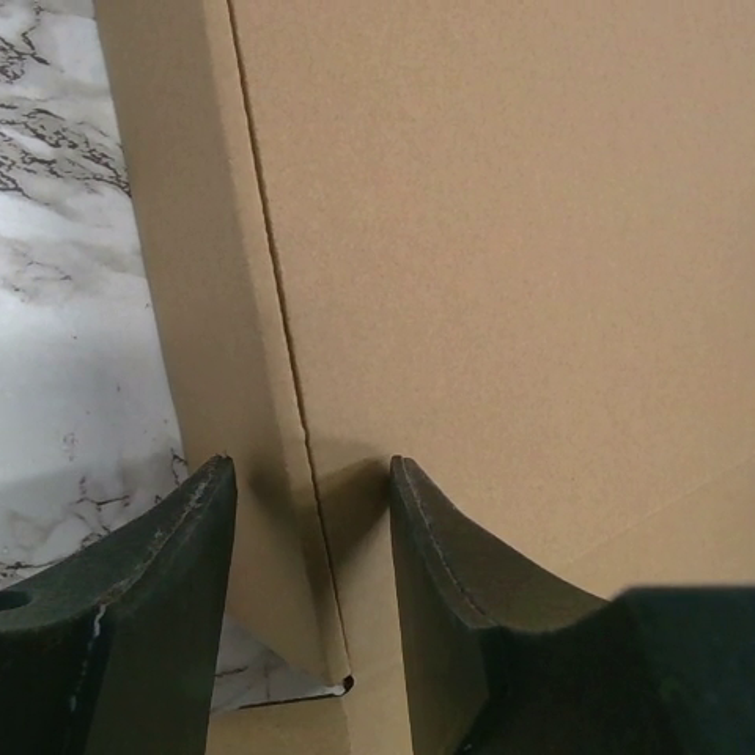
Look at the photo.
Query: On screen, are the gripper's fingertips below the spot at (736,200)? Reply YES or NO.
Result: YES.
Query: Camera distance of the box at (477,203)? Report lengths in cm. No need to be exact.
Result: 16 cm.
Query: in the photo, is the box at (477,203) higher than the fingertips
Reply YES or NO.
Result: YES.
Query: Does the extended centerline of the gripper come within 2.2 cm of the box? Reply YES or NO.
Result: NO.
